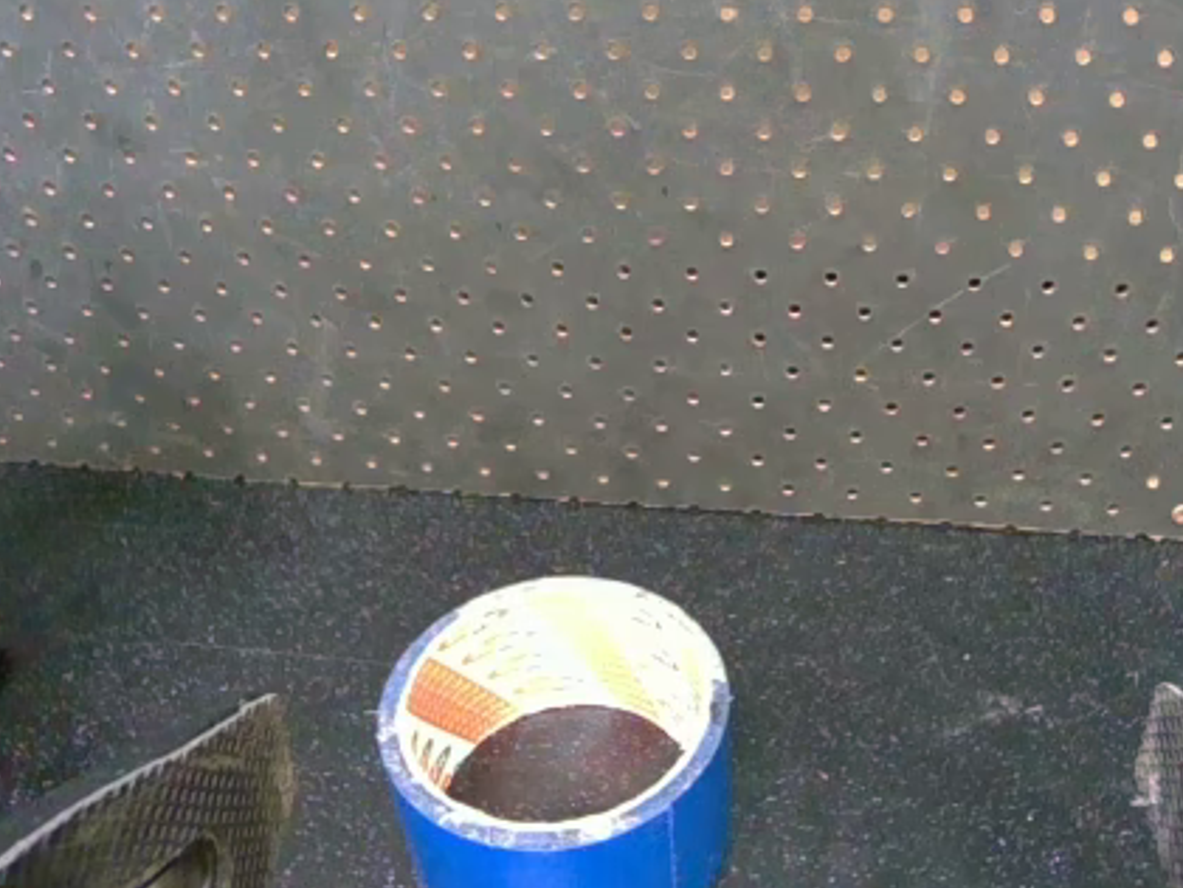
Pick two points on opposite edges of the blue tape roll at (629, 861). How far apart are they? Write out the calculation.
True size ≈ 8.5 cm
Edges: (381, 748), (728, 748)
Size in pixels = 728 - 381 = 347 px
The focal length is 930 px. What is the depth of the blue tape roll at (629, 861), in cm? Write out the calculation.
Distance = focal length × true size / size in pixels = 930 × 8.5 / 347 = 22.8 cm
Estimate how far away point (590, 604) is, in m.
0.273
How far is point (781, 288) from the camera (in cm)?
33.8
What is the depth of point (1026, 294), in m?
0.327
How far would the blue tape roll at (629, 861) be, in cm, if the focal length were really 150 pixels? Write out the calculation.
Distance = focal length × true size / size in pixels = 150 × 8.5 / 347 = 3.7 cm
